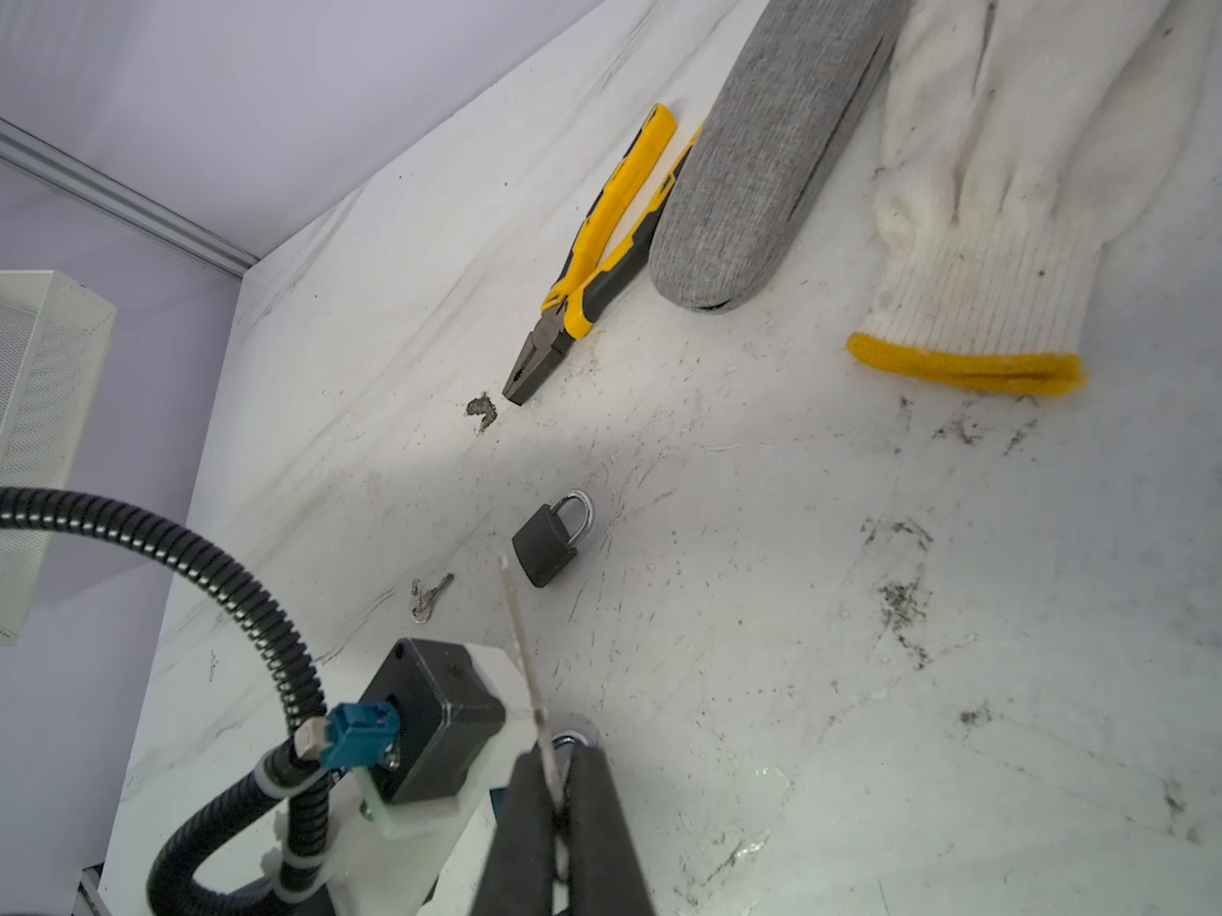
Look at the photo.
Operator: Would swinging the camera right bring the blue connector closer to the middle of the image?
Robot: No.
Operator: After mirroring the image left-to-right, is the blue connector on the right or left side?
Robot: Right.
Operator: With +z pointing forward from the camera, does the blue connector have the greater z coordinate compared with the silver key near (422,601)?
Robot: No.
